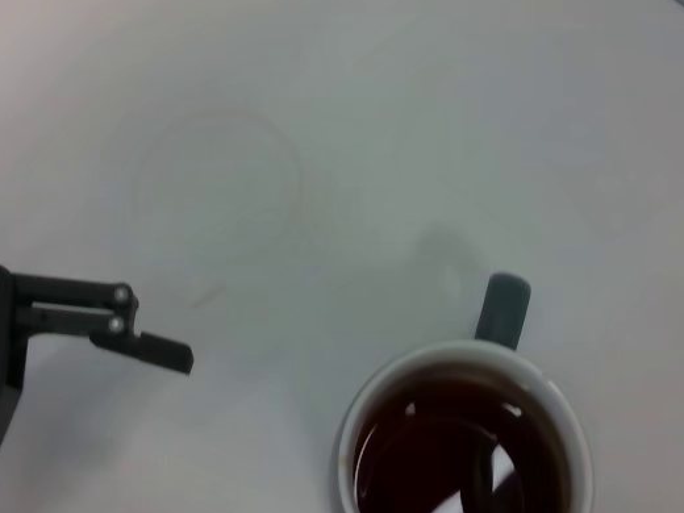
What's the distance between the surface at x=165, y=376 and the surface at x=221, y=442? Use a full sentence. -> Going straight from the surface at x=165, y=376 to the surface at x=221, y=442 covers 3.9 cm.
Estimate the distance that separates the surface at x=112, y=396 and the surface at x=34, y=203. Use a full sentence. -> Measured in 3D, the distance from the surface at x=112, y=396 to the surface at x=34, y=203 is 10.4 cm.
depth of the surface at x=99, y=408
Use a full sentence. -> In this image, the depth of the surface at x=99, y=408 is roughly 34.7 cm.
